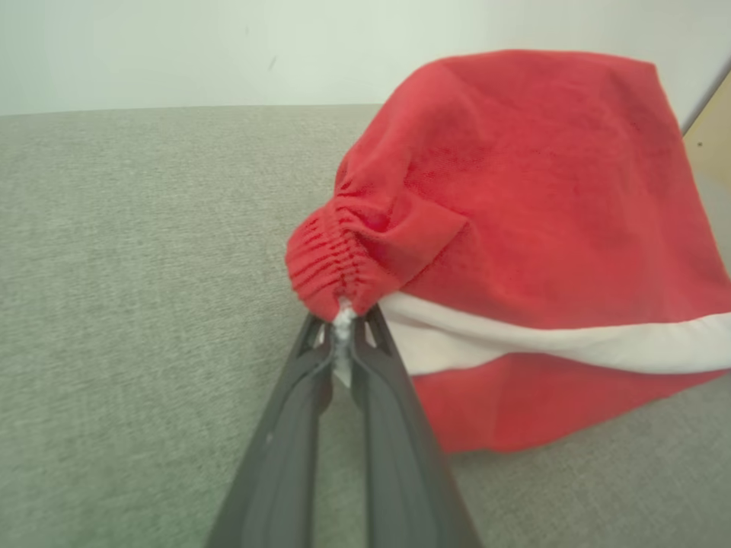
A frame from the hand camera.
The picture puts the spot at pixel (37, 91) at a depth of 14.6 in.
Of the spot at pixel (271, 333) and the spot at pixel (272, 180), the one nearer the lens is the spot at pixel (271, 333).
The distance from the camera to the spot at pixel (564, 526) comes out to 4.9 in.
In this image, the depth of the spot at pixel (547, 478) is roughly 5.3 in.
